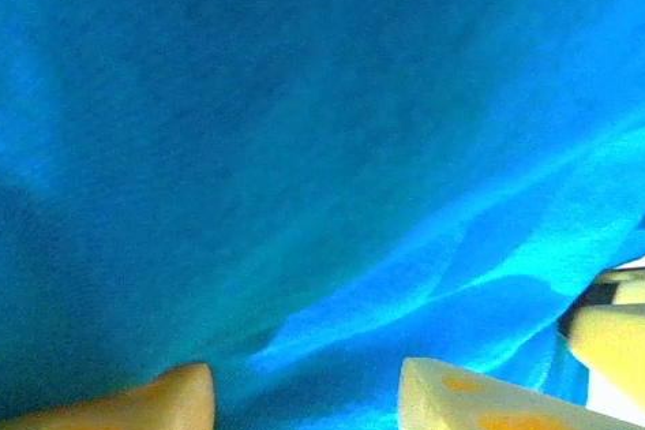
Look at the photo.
To face the teal fabric located at 212,51 head-on, the arm should shift in its camera frame up.
To reach the teal fabric located at 212,51, the hand has to go left.
